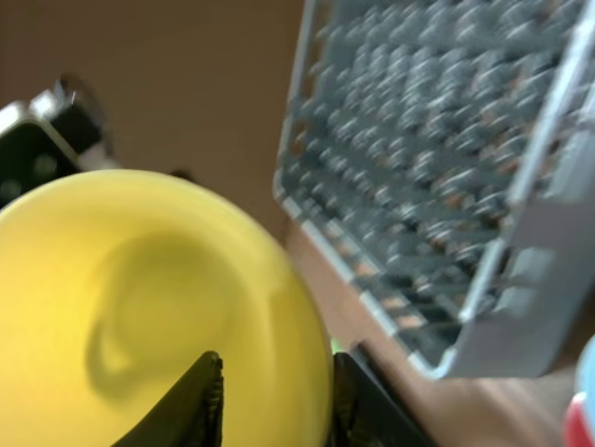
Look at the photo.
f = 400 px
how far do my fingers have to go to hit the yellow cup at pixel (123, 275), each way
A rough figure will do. It needs 2 inches left, 0 inches up and 2 inches forward.
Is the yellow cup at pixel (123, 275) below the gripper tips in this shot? No.
